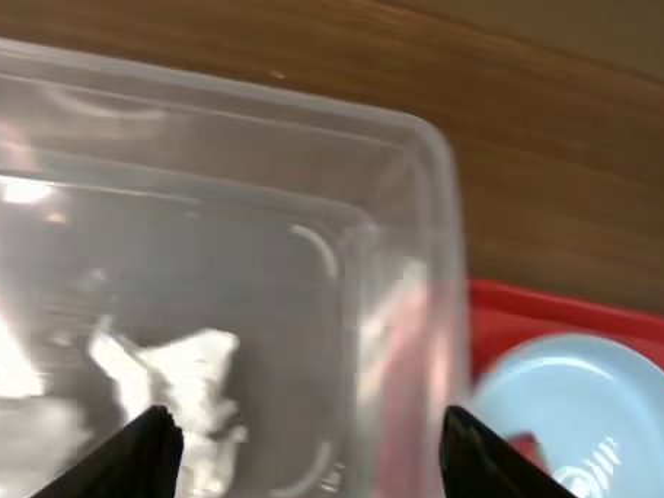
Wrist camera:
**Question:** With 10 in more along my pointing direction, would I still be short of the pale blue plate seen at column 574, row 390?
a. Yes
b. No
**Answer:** b. No

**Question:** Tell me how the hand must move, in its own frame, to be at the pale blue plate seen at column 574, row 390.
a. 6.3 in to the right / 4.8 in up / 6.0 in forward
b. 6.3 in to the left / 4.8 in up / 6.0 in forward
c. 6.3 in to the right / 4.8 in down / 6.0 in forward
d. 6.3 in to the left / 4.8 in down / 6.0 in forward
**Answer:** c. 6.3 in to the right / 4.8 in down / 6.0 in forward

